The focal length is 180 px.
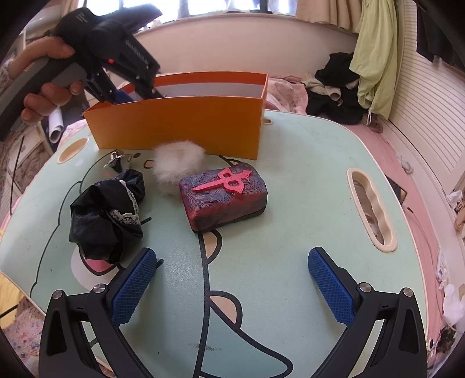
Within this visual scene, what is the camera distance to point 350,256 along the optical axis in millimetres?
115

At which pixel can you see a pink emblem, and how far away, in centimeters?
(226, 181), 12.6 centimeters

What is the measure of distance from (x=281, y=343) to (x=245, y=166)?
131 mm

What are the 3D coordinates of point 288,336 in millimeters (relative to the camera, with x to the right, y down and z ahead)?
(36, 89, 80)

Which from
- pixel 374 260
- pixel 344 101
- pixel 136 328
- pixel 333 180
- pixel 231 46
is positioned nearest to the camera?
pixel 136 328

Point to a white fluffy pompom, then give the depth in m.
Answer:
[177, 163], 0.147 m

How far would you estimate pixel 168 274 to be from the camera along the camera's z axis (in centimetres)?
11.1

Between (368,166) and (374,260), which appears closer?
(374,260)

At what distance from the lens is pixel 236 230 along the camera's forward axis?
13.6cm

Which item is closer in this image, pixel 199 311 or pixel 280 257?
pixel 199 311

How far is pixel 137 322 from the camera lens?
0.085 meters

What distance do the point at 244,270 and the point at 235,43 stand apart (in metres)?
1.442

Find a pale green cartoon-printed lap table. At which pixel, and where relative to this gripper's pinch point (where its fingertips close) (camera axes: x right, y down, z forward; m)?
(291, 180), offset (0.059, -0.050, 0.040)

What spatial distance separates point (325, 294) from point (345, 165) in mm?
164

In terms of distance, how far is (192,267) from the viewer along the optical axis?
0.115m

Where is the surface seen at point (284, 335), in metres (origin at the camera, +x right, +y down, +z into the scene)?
(0.034, 0.088, 0.081)

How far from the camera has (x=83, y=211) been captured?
0.290 feet

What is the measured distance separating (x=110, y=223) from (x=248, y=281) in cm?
10.0

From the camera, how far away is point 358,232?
0.128 metres

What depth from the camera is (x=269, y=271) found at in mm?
113

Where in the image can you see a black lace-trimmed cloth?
(107, 215)
